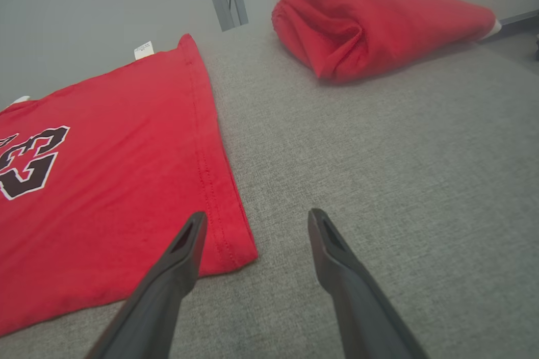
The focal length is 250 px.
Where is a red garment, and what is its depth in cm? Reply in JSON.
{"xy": [355, 33], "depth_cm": 17.3}
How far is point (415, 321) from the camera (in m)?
0.098
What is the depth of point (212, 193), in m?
0.143
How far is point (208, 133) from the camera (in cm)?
17.4
